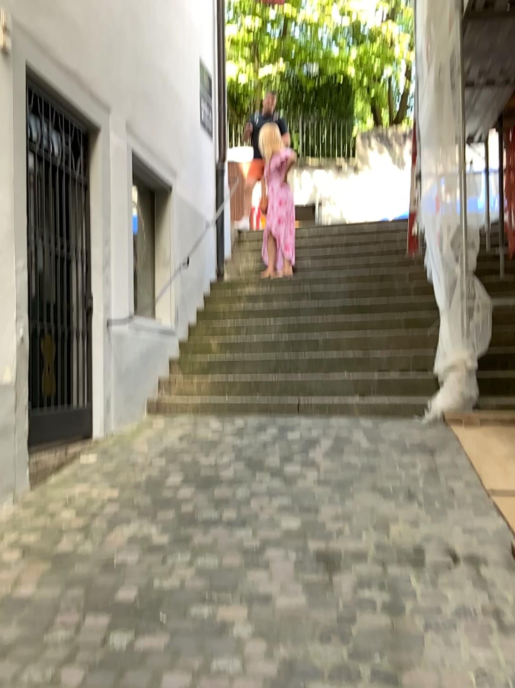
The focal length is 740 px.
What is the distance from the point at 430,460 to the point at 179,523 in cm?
157

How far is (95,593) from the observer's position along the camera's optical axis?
2597 mm

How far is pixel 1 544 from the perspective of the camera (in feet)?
10.2

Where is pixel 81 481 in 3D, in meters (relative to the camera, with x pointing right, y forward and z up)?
(-0.97, 4.06, -0.76)

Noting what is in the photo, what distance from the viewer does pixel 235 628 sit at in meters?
2.31

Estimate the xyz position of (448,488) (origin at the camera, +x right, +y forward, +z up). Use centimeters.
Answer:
(93, 364, -70)

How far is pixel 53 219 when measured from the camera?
4.41m

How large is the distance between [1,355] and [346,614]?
2185 mm

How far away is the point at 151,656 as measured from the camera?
216 centimetres

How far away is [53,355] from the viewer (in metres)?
4.45

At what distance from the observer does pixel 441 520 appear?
3210 mm

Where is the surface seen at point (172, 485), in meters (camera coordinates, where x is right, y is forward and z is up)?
(-0.45, 3.92, -0.75)

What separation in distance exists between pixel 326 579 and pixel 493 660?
2.32 ft

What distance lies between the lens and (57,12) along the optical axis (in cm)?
435

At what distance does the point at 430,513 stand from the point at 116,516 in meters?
1.43

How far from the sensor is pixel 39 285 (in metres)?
4.28
